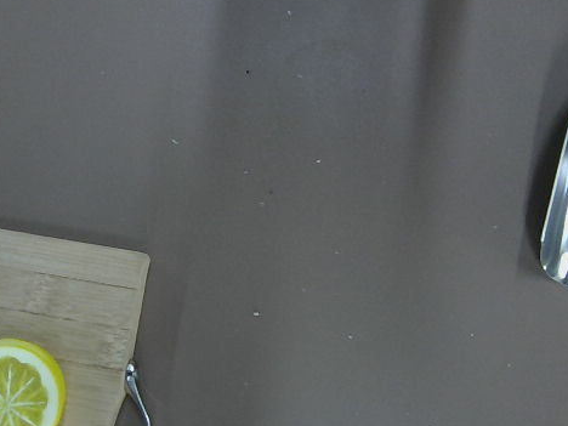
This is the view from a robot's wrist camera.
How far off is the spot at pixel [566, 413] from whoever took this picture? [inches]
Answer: 12.5 inches
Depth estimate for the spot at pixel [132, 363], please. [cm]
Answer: 30.6 centimeters
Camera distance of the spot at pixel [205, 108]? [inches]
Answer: 13.2 inches
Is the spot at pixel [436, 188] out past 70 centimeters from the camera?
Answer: no
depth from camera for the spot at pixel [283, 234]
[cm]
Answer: 32.6 centimeters
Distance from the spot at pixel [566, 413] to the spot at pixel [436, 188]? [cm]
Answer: 14.7 centimeters
